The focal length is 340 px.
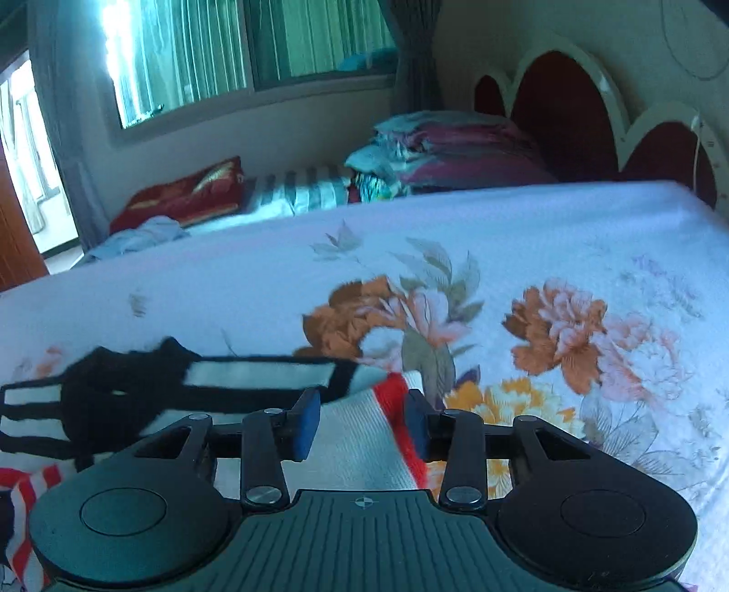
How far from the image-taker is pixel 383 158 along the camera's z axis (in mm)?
962

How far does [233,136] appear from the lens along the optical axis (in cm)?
144.7

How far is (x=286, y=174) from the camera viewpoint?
1536 millimetres

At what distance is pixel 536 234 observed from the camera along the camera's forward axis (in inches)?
13.03

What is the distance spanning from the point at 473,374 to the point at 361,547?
0.18 metres

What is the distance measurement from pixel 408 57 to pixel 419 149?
0.93 meters

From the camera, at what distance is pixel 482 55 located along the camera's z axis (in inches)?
49.51

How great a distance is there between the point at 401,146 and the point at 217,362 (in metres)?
0.85

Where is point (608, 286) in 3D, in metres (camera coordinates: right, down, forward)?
(0.229, -0.027, 0.258)

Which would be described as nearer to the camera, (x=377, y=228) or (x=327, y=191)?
(x=377, y=228)

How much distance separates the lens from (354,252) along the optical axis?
33.9cm

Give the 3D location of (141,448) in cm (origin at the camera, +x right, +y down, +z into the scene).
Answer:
(-5.6, 3.3, 6.5)

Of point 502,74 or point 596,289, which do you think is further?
point 502,74

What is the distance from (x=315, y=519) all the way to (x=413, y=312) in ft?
0.73

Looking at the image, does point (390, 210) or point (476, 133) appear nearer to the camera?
point (390, 210)

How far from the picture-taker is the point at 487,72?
1.25m

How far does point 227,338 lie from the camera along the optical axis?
0.26 metres

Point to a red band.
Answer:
[397, 410]
